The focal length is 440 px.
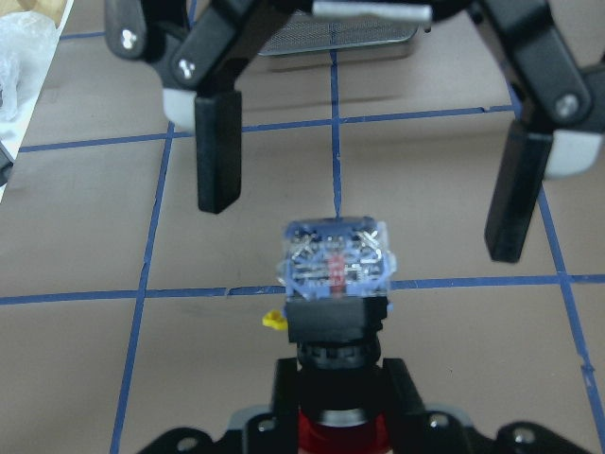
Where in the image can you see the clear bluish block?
(336, 269)

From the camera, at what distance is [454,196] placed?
0.527 m

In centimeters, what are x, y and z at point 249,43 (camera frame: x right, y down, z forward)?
(-1.6, -5.4, 12.8)

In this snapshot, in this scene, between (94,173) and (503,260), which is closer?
(503,260)

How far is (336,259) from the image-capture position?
133mm

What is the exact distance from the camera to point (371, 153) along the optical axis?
568 millimetres

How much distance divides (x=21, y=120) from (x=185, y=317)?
0.444m

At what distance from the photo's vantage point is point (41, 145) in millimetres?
651

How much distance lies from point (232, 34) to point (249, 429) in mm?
106

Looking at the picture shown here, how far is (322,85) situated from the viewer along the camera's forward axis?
631 mm

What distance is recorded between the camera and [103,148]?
2.073ft

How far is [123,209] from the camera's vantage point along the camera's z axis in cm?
58.1

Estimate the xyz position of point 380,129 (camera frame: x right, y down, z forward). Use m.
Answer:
(0.100, -0.133, 0.584)

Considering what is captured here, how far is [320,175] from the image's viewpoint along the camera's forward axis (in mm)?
564

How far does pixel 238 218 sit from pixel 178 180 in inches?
4.27

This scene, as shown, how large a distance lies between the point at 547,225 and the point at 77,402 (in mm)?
558

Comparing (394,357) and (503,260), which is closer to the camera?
(503,260)

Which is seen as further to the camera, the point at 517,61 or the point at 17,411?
the point at 17,411
